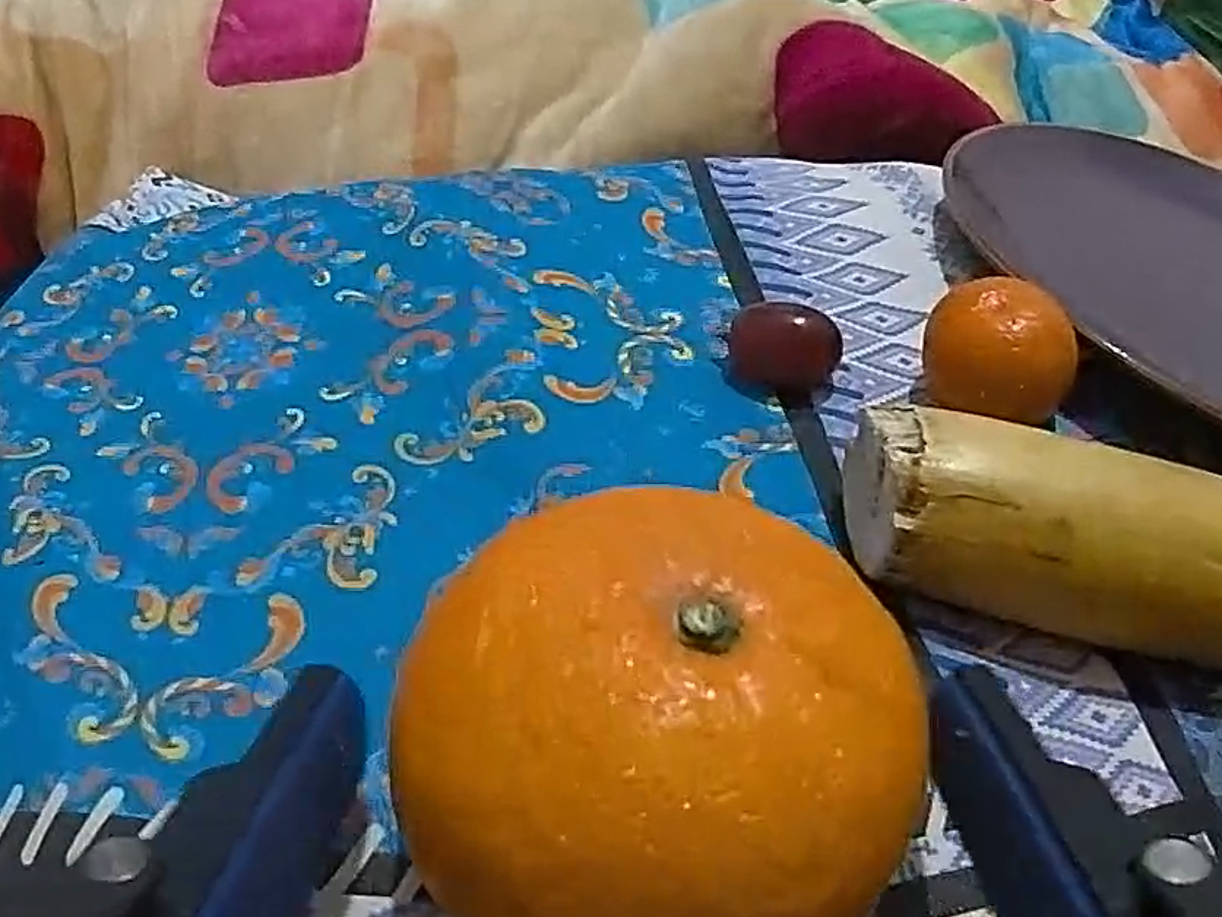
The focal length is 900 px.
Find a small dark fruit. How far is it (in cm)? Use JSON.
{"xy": [779, 348], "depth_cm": 20.0}
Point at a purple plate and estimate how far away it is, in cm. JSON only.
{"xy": [1194, 275], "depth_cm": 26.1}
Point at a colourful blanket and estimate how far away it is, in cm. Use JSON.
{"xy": [260, 10], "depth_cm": 43.3}
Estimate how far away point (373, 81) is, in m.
0.420
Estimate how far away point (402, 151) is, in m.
0.412
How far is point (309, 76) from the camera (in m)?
0.419
